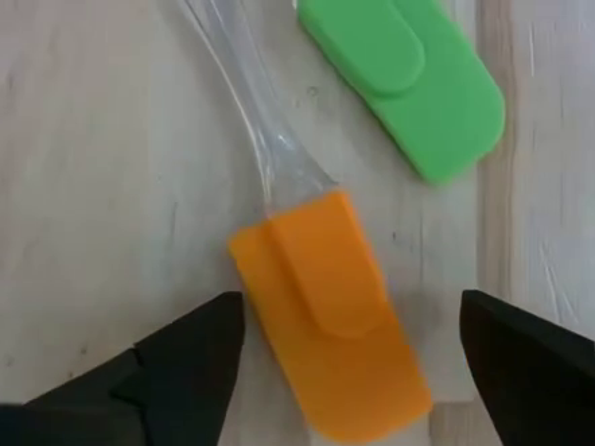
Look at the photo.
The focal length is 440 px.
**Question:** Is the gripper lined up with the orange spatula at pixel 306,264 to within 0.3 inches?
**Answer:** no

